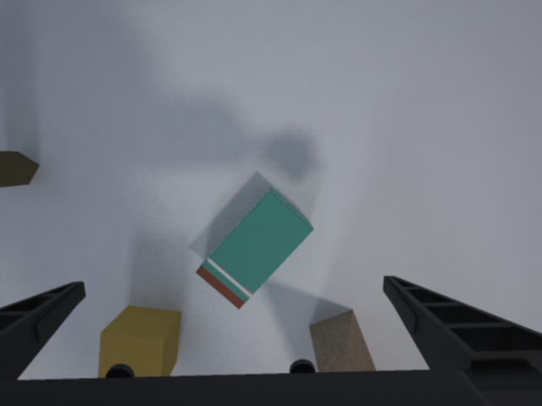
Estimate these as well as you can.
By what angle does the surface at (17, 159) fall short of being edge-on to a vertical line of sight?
about 0°
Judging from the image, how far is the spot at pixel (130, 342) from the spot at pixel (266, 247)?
about 86 mm
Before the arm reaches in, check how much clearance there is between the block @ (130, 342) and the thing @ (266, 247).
about 34 mm
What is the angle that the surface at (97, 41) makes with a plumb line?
about 90°
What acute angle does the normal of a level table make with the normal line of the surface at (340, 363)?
about 90°
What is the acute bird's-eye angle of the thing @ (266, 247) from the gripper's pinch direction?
about 47°
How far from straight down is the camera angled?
about 7°
